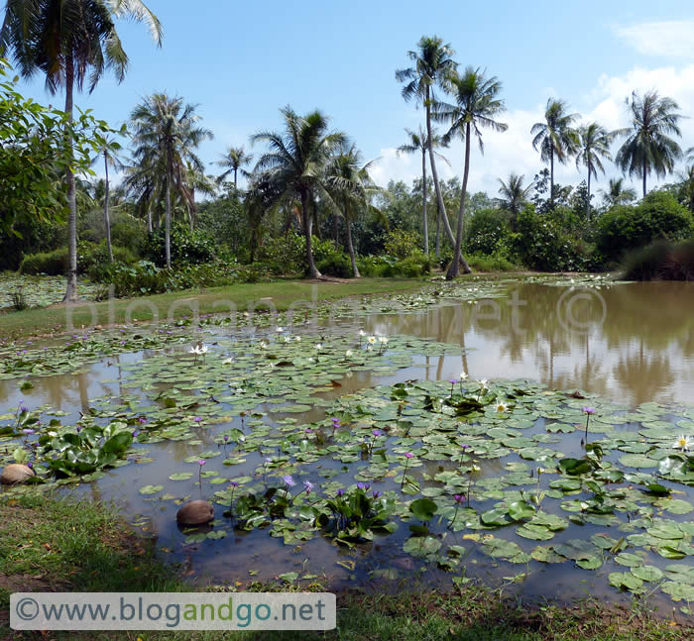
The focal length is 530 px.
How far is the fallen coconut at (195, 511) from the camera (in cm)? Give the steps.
Edge pixels: (176, 513), (214, 513)
Real size: about 21.6 cm
Size in the image = 214 - 176 = 38 px
Depth = focal length * real size / size in the image = 530 * 21.6 / 38 = 301.3 cm
